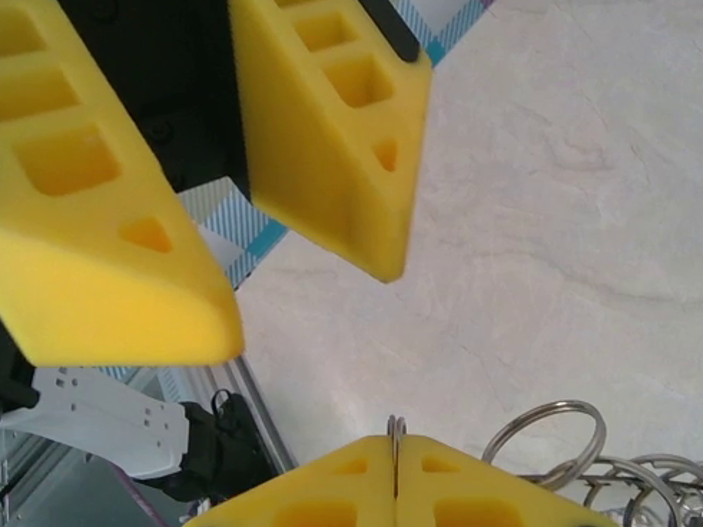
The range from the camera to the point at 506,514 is 6.9 cm.
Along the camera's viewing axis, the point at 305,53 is 9.6 cm out.
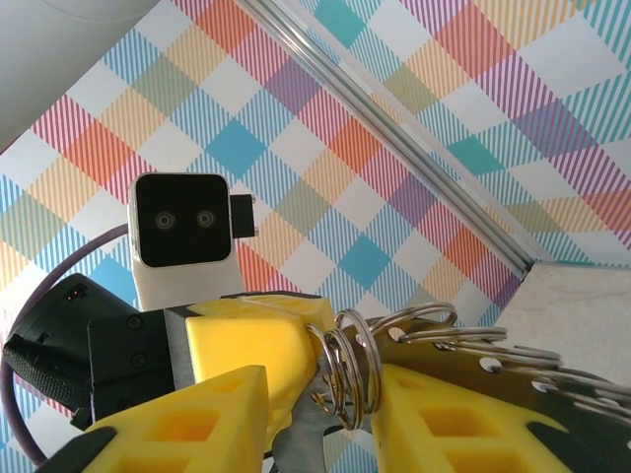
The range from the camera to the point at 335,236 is 80.2 cm.
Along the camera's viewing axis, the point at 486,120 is 62.7 cm out.
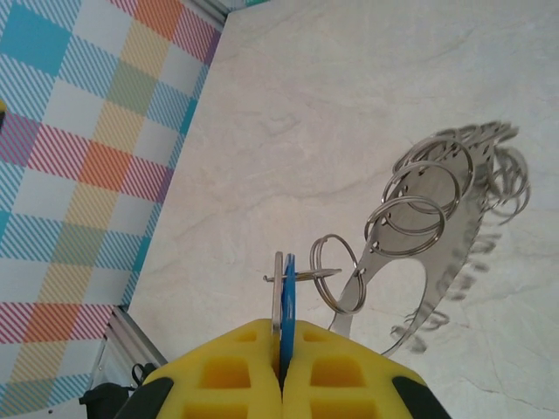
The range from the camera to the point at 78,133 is 66.8 cm.
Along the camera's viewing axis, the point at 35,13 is 58.4 cm out.
